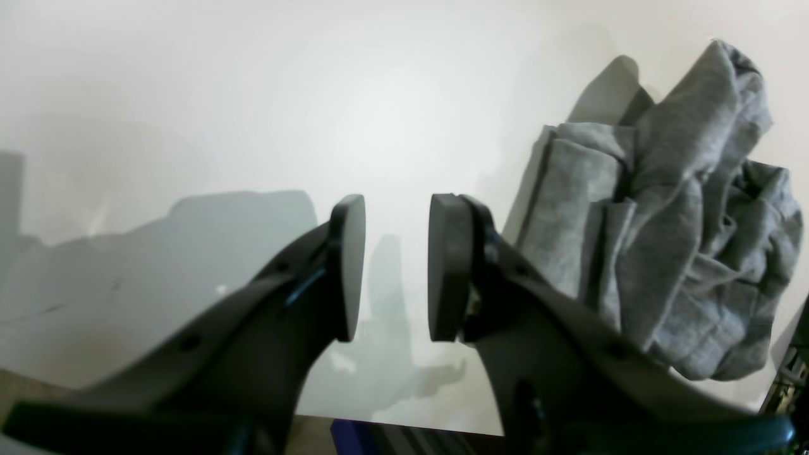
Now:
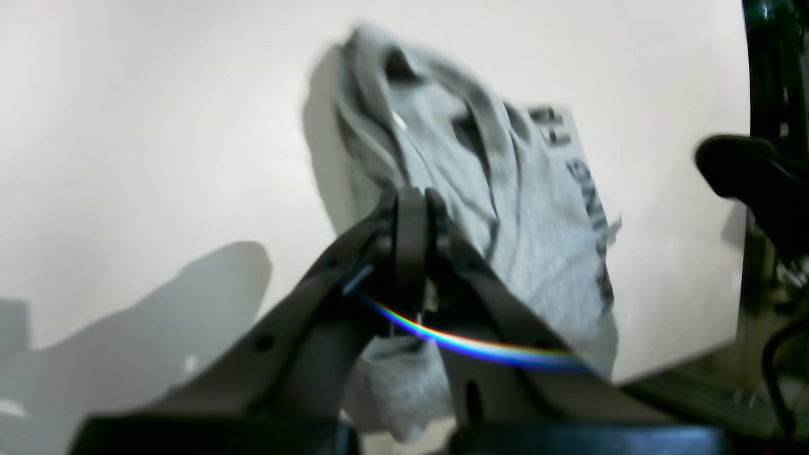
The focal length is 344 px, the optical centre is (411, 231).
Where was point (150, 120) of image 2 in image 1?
[422, 25]
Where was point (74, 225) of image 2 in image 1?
[330, 89]
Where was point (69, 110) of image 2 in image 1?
out of view
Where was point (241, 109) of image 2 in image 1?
[489, 48]
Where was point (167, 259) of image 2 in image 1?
[380, 152]
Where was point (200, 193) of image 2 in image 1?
[429, 107]
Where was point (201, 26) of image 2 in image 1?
out of view
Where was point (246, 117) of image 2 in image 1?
[489, 57]
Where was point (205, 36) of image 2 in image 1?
out of view
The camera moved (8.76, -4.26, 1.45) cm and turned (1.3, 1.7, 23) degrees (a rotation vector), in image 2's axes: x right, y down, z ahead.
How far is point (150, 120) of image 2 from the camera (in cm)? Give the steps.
Match in image 1: (422, 25)
Lens distortion: small
With the camera's turn undone = (422, 25) rotated by (-1.3, -1.7, -23) degrees = (333, 49)
Parallax in x = 333 − 150 = 183 px
Pixels from centre = 333 − 411 = -78 px
Depth = (focal length × move right − pixels from centre × move ahead) ÷ parallax = (344 × 8.76 − (-78) × 1.45) ÷ 183 = (3013.44 − (-113.1)) ÷ 183 = 3126.54 ÷ 183 = 17.1 cm
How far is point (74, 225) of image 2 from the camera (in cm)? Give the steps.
Match in image 1: (330, 89)
Lens distortion: small
With the camera's turn undone = (330, 89) rotated by (-1.3, -1.7, -23) degrees = (272, 141)
Parallax in x = 272 − 74 = 198 px
Pixels from centre = 272 − 411 = -139 px
Depth = (focal length × move right − pixels from centre × move ahead) ÷ parallax = (344 × 8.76 − (-139) × 1.45) ÷ 198 = (3013.44 − (-201.55)) ÷ 198 = 3214.99 ÷ 198 = 16.2 cm
